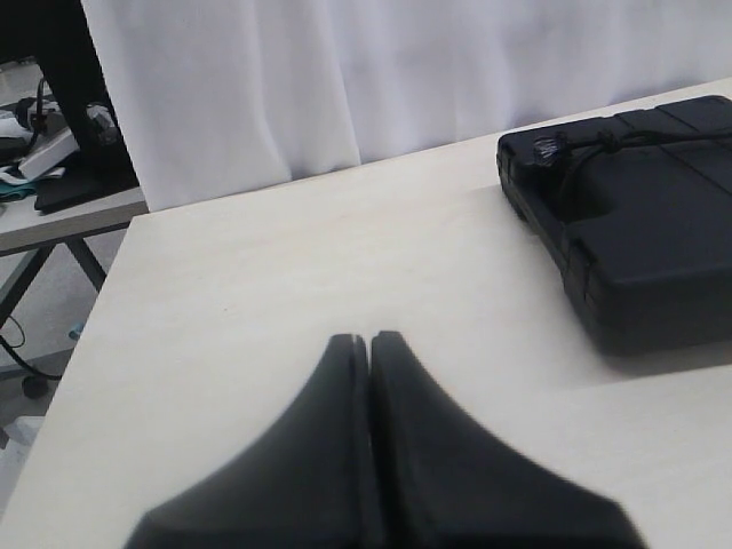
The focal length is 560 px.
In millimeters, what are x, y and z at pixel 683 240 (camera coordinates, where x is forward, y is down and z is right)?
(351, -5, 198)

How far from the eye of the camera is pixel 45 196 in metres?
0.793

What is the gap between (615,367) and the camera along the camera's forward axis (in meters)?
0.355

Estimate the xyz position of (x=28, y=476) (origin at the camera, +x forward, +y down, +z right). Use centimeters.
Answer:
(37.1, 14.8, -21.9)

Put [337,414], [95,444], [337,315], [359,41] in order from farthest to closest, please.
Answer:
1. [359,41]
2. [337,315]
3. [95,444]
4. [337,414]

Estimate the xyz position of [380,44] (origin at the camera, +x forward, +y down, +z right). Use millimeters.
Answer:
(633, -230, 19)

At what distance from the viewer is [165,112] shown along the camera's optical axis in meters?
0.633

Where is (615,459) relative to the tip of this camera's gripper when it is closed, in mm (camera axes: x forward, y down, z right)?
(184, 80, 133)

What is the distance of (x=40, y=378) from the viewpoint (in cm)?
147.2

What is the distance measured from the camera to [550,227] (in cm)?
43.6

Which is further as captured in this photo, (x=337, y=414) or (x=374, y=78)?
(x=374, y=78)

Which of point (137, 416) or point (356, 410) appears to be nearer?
point (356, 410)

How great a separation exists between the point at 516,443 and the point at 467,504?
29.1cm

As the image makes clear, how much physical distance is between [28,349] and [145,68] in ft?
4.514

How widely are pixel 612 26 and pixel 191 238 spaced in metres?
0.543

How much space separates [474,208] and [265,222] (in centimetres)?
22.5

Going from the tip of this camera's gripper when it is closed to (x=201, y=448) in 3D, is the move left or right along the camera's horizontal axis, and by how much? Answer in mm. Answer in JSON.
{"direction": "left", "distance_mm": 106}

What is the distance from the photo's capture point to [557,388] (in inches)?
13.77

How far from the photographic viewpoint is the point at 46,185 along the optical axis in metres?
0.827

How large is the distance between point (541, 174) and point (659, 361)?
0.190m

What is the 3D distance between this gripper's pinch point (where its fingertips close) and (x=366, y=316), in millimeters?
327

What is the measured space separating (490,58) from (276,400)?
472mm

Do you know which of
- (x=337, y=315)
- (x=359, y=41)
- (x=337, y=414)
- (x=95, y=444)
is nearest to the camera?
(x=337, y=414)

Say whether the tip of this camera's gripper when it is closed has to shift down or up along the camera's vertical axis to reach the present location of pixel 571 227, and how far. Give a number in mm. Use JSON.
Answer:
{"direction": "up", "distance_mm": 47}

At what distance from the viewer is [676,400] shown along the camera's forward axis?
0.326m

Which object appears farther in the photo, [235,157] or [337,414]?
[235,157]

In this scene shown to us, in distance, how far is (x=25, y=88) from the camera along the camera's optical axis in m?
1.111
